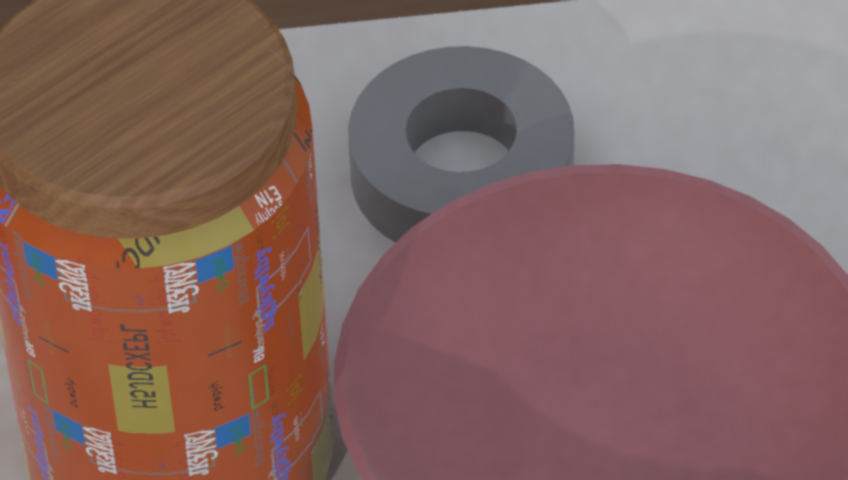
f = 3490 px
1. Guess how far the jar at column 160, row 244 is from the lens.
~82.5 cm
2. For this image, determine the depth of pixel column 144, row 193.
~81.3 cm
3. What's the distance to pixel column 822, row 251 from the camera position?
~94.8 cm
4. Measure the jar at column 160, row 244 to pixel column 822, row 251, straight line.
~21.1 cm
